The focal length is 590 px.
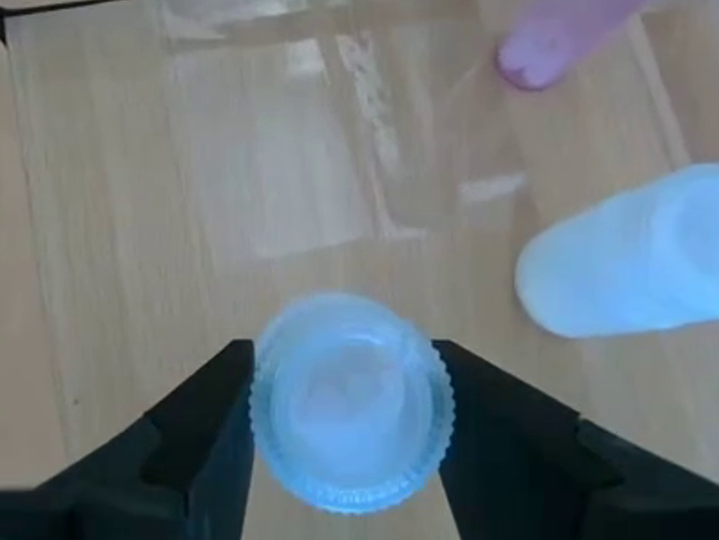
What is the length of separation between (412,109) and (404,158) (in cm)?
1.6

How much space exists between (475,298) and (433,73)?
71 mm

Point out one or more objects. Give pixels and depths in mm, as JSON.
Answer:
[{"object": "pink bottle", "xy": [569, 17], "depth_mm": 160}, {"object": "pale-capped bottle", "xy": [350, 399], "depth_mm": 89}, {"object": "white bottle", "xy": [660, 252], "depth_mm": 126}]

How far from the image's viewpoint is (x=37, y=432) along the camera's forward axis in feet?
0.92

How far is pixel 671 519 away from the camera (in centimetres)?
5.0

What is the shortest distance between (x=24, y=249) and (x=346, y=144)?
0.685 ft

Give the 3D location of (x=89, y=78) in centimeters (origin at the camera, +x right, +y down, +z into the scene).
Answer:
(-8.1, -5.8, 16.8)

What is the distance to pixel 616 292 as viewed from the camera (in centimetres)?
14.1

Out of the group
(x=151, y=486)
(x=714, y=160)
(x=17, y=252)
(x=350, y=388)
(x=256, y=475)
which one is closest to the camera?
(x=151, y=486)

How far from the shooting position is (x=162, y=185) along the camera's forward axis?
0.548 feet

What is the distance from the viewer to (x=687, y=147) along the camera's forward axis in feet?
1.21

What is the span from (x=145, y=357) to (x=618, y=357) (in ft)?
0.45

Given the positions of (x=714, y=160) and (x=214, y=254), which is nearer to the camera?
(x=214, y=254)

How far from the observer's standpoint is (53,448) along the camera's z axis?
0.28m

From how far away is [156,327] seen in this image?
16.0 centimetres

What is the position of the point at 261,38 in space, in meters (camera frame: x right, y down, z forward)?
(-0.031, -0.072, 0.180)

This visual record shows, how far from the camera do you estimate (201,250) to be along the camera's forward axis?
0.545 feet

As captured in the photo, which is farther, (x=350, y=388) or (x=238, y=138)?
(x=238, y=138)
